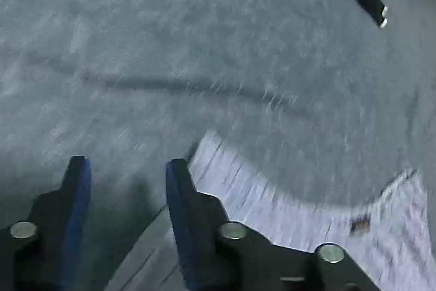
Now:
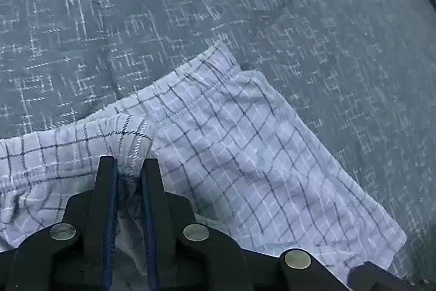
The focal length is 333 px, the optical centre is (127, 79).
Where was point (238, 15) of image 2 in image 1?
[410, 148]
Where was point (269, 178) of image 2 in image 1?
[417, 253]
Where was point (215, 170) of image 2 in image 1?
[407, 244]
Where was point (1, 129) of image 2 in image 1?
[340, 203]
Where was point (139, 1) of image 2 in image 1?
[380, 124]
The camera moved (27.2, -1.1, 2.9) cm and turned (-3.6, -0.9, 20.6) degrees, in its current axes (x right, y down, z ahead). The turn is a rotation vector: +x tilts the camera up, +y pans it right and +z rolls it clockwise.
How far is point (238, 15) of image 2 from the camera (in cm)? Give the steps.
Same point in image 1: (410, 148)
Lens distortion: too large to triangulate
Estimated depth ≈ 26.3 cm
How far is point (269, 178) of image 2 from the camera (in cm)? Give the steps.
Same point in image 1: (417, 253)
Lens distortion: too large to triangulate
Estimated depth ≈ 18.8 cm
